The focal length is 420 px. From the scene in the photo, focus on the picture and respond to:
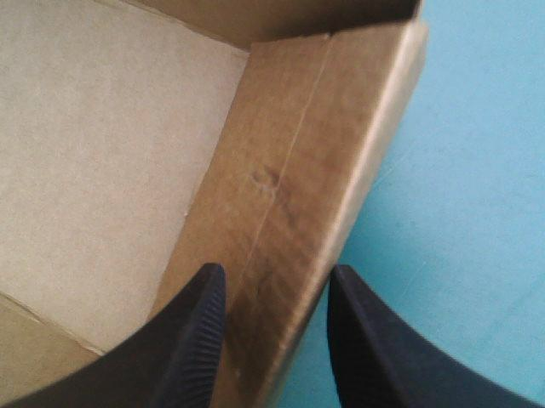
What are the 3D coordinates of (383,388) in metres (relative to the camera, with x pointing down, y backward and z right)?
(0.033, -0.069, 0.018)

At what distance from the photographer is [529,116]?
7.35 inches

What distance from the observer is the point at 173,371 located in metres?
0.069

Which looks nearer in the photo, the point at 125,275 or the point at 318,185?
the point at 318,185

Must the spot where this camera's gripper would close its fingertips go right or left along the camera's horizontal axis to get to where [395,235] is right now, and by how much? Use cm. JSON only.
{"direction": "right", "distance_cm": 5.6}

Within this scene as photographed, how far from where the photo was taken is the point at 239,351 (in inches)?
4.96

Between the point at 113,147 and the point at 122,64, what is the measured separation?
0.043m

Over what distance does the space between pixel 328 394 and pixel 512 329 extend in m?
0.089

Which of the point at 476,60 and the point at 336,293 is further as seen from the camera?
the point at 476,60

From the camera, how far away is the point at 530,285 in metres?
0.187

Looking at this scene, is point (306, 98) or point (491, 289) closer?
point (306, 98)

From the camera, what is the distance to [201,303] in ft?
0.306

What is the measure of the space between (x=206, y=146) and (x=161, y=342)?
0.139m

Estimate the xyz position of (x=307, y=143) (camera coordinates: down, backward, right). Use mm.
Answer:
(-12, -125, 11)

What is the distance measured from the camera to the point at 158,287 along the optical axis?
8.52 inches

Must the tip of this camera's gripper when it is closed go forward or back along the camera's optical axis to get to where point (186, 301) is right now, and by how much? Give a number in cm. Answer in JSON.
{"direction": "back", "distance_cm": 2.8}

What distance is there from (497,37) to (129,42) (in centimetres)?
17.5

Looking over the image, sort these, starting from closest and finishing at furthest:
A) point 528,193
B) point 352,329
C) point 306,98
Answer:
point 352,329
point 306,98
point 528,193

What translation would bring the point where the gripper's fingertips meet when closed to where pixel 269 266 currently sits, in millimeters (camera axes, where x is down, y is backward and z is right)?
(-8, -3, -2)

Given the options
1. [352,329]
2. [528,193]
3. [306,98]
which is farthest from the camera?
[528,193]

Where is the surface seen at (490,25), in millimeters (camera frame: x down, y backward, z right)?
(-72, -191, 98)

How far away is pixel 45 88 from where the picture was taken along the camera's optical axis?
0.735 feet

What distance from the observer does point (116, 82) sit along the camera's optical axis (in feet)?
0.710

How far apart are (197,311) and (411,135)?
0.142 m

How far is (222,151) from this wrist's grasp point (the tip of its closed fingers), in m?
0.088

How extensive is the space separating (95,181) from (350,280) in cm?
16.2

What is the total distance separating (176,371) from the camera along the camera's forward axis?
0.069 m
